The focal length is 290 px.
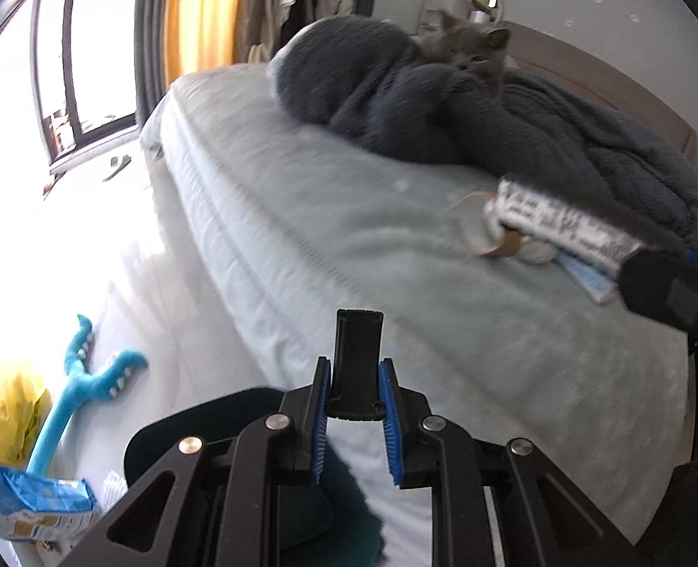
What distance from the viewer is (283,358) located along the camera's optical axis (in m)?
0.24

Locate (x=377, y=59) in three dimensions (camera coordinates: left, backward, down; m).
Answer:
(-0.032, -0.265, -0.259)

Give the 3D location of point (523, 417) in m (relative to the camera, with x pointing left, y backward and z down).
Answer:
(-0.089, -0.118, 0.068)

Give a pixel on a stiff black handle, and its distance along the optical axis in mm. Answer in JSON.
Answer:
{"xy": [357, 362], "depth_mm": 112}

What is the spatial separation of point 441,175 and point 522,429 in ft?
0.88

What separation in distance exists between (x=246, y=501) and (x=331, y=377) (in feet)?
0.22

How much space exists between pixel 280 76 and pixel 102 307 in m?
0.74

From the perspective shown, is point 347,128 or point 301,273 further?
point 347,128

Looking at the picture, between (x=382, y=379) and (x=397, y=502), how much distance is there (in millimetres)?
133

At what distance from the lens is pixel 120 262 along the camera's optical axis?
704mm

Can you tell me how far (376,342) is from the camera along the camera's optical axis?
116mm

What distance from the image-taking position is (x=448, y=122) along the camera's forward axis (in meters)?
0.29

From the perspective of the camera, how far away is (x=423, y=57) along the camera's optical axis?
1.066 feet

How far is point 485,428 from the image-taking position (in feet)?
0.39

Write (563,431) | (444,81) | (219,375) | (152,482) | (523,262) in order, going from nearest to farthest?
(152,482)
(563,431)
(523,262)
(444,81)
(219,375)

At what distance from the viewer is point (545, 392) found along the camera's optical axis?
126 millimetres

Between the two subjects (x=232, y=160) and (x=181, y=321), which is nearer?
(x=232, y=160)

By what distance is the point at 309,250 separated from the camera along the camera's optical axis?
7.95 inches
